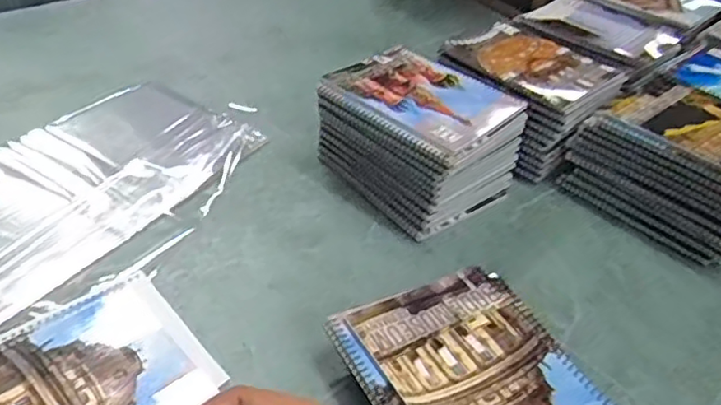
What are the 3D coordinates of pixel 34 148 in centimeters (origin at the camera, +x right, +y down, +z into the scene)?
(-40.8, -6.8, 78.3)

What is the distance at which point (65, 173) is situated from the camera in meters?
0.750

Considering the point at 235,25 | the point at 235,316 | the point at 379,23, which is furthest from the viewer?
the point at 379,23

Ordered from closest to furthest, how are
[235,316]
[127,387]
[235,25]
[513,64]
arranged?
[127,387], [235,316], [513,64], [235,25]

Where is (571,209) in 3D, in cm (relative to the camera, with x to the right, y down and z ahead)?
(26.6, 0.9, 79.1)

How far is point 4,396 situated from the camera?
1.493ft

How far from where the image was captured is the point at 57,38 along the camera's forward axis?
1036 mm

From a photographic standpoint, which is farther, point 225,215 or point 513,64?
point 513,64

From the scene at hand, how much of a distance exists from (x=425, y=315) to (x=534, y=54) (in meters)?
0.445

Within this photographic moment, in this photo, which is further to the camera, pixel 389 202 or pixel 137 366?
pixel 389 202

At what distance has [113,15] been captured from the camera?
112.9 centimetres

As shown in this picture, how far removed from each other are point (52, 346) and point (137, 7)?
86.4 centimetres

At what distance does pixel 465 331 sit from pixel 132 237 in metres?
0.370

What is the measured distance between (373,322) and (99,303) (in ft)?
0.755

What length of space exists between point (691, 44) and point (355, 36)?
0.598 metres

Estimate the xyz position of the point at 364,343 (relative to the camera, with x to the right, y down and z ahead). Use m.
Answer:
(0.003, 0.119, 0.534)

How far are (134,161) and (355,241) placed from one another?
0.281 m

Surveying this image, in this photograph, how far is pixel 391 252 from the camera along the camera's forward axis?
70.3 cm

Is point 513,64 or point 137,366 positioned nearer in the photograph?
point 137,366

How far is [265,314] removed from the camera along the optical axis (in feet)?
2.023

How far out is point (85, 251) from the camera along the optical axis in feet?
2.188

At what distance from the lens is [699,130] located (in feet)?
2.360

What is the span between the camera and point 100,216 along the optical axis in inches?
27.62
